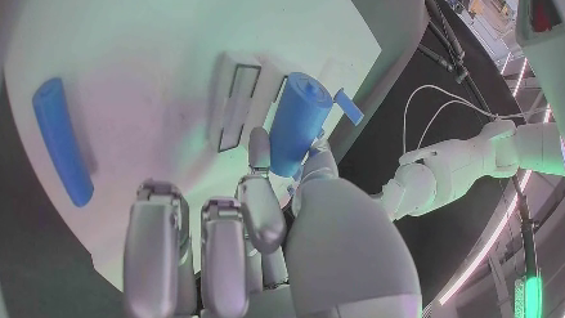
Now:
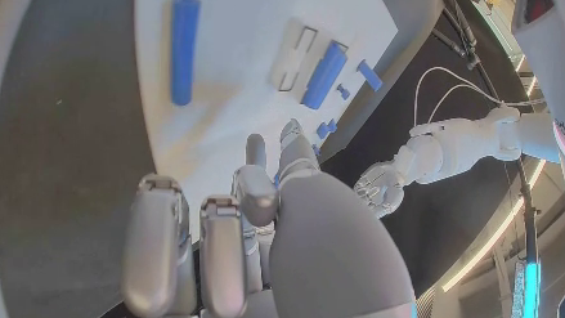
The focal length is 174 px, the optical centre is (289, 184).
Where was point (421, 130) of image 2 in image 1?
[411, 158]
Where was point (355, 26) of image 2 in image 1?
[326, 50]
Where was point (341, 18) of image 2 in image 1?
[304, 43]
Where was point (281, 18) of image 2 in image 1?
[203, 58]
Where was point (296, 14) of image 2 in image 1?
[228, 48]
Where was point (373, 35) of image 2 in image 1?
[352, 59]
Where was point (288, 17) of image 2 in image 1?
[216, 54]
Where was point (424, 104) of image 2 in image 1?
[412, 128]
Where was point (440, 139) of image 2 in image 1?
[433, 166]
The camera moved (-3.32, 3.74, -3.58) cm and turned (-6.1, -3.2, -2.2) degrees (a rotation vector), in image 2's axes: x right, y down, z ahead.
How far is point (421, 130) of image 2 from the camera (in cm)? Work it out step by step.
In image 1: (411, 158)
Lens distortion: too large to triangulate
Estimated depth ≈ 33.9 cm
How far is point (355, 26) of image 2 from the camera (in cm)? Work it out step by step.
In image 1: (326, 50)
Lens distortion: too large to triangulate
Estimated depth ≈ 17.0 cm
